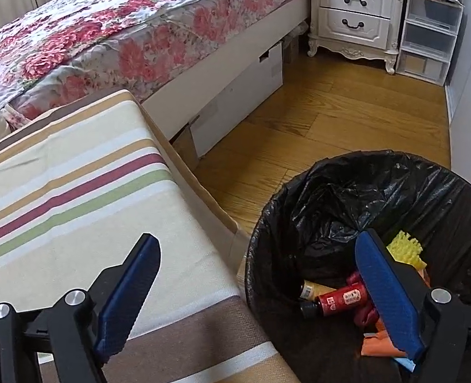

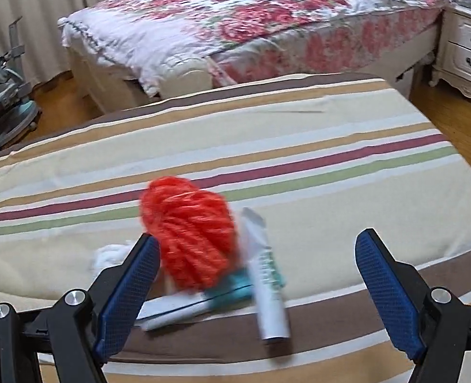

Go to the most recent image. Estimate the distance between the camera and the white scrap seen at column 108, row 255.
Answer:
6.7 in
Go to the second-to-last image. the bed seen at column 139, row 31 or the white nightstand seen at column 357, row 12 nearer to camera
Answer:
the bed
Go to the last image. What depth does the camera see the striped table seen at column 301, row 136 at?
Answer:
10.8 in
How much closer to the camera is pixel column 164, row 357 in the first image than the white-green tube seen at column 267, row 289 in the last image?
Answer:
1.3 in
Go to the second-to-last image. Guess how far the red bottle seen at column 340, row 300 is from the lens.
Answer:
10.6 in
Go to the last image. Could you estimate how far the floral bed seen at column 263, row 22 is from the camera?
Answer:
22.7 in
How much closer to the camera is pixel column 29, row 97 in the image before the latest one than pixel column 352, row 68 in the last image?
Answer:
15.0 in
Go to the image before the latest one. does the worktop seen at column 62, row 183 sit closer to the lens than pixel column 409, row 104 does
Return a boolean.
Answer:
true
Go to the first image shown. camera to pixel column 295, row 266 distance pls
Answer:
11.3 in
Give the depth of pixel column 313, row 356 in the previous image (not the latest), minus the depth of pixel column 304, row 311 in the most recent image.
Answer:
2.0 in
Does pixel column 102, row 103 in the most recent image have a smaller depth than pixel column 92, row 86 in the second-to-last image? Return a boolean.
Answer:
false
